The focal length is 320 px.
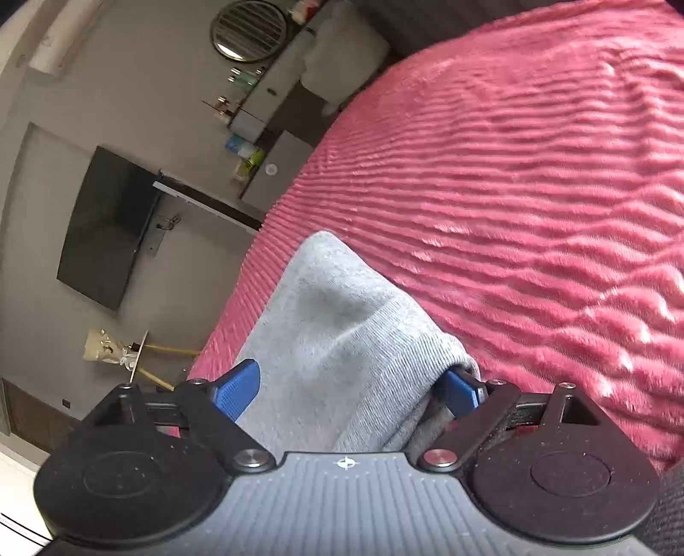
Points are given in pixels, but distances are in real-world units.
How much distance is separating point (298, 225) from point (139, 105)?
1.760 m

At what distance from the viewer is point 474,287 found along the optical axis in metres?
0.183

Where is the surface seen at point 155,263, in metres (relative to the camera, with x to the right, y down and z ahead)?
(-1.308, -0.200, 1.890)

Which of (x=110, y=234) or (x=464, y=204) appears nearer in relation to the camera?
(x=464, y=204)

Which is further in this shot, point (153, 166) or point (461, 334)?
point (153, 166)

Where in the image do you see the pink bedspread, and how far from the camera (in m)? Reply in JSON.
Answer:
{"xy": [535, 193], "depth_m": 0.166}

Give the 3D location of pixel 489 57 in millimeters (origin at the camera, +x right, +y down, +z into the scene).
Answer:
(157, -261, 259)

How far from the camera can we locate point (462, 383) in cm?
10.8

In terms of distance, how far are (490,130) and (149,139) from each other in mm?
1965

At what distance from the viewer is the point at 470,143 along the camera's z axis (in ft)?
0.767

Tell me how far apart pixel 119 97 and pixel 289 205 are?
69.43 inches

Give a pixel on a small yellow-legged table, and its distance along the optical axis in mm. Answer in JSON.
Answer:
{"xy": [162, 349], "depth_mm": 2033}

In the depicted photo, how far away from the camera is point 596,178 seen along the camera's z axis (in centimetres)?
13.0

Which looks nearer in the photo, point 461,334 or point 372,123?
point 461,334

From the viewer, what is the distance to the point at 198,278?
6.631 ft

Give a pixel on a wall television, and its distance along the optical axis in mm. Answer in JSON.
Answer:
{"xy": [107, 223], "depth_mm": 1599}

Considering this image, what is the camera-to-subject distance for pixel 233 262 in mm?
2043

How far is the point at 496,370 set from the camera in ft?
0.479

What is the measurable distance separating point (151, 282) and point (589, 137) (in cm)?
234.6

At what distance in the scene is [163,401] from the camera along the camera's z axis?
80mm
